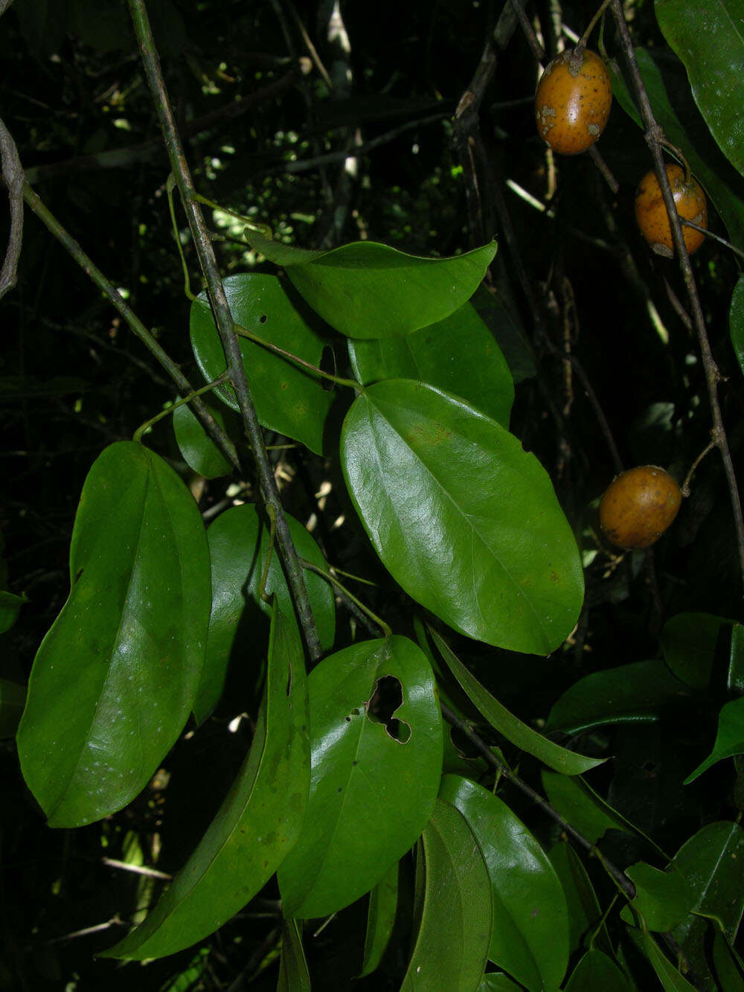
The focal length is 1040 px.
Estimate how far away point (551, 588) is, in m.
0.27
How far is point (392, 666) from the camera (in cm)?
27.0
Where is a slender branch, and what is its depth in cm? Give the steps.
Position in the image: (132, 324)
Opposite edges: (25, 184), (239, 470)
Span in the image = √((239 − 25)² + (470 − 184)²) = 357 px
Real span ≈ 9.0 cm
Depth = focal length × real span ÷ span in the image = 1040 × 9.0 ÷ 357 = 26.2 cm
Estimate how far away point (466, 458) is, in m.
0.26
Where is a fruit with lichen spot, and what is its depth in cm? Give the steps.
Position in the image: (573, 101)
Opposite edges: (564, 154), (585, 50)
Span in the image = √((585 − 564)² + (154 − 50)²) = 106 px
Real span ≈ 3.0 cm
Depth = focal length × real span ÷ span in the image = 1040 × 3.0 ÷ 106 = 29.4 cm
